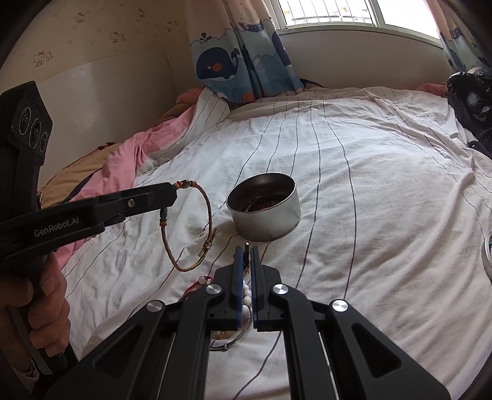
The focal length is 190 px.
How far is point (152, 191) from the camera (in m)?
0.121
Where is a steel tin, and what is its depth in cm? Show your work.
Location: (264, 212)
Endpoints: (232, 218), (298, 196)
Apparent size = √((298 - 232)² + (218 - 196)²) = 70 px
True size ≈ 8.8 cm
Distance from the camera = focal length · true size / apparent size = 190 · 8.8 / 70 = 23.9 cm
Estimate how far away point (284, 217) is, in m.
0.228
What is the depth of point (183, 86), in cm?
107.5
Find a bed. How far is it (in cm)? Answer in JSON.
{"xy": [369, 215], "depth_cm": 20.0}
